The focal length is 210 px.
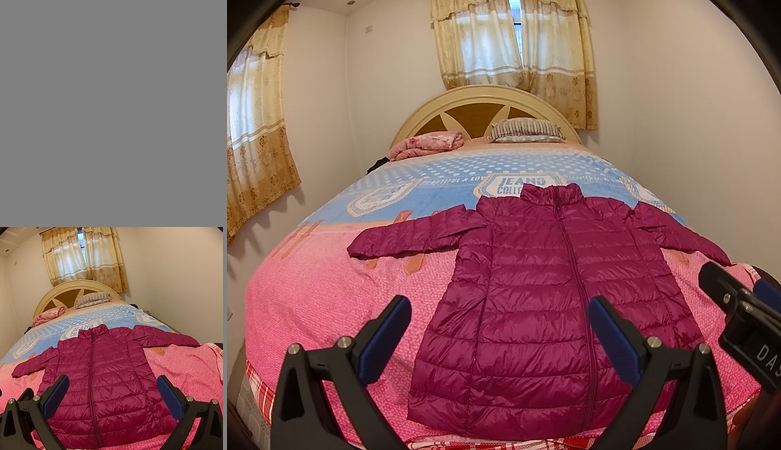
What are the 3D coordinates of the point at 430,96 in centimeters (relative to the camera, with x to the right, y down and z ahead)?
(-64.1, -133.7, 163.2)

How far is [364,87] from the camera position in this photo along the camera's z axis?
149.9cm

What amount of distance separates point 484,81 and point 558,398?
83.60 inches

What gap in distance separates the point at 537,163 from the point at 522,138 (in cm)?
67.5

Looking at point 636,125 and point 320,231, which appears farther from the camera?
point 636,125

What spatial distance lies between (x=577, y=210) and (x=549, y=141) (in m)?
1.19

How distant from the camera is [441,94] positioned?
5.227 ft

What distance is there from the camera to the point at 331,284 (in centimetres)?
35.0

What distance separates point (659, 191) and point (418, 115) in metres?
2.32

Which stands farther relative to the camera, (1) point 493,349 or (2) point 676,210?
(2) point 676,210

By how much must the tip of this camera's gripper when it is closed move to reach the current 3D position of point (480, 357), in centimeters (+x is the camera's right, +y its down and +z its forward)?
(-2.1, 11.5, 10.3)

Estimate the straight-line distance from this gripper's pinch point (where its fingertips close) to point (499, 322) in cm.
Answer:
16.2

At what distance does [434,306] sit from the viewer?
0.31 m

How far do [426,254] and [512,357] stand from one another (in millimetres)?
277

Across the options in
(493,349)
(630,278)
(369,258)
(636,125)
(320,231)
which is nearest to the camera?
(493,349)

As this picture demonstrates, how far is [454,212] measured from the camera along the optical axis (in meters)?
0.51

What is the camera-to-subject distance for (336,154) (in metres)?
1.58

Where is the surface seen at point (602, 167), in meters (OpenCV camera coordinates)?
(0.509, -0.337, 0.904)

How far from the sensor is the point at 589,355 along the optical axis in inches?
8.68

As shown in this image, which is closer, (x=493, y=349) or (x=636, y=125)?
(x=493, y=349)

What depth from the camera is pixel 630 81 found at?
4.535ft

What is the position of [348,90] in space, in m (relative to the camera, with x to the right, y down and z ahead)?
(-1.654, -1.621, 1.477)

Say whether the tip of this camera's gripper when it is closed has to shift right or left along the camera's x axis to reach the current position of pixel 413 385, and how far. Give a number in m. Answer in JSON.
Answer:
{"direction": "left", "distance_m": 0.106}

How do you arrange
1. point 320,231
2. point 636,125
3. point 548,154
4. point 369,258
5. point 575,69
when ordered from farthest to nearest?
point 636,125, point 575,69, point 548,154, point 320,231, point 369,258

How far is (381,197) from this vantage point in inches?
29.79

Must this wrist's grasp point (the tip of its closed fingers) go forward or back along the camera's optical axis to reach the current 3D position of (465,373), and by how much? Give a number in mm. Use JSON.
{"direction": "forward", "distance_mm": 91}

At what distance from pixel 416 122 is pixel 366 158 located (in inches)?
29.41
